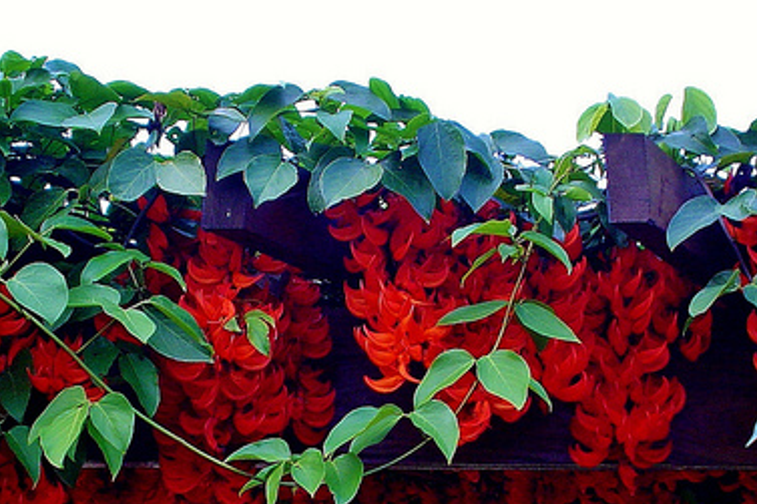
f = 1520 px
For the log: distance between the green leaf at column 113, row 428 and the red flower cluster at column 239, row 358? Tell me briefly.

Approximately 0.26 m.

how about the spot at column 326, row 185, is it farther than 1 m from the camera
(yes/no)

yes

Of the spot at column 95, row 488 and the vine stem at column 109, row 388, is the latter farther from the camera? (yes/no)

no

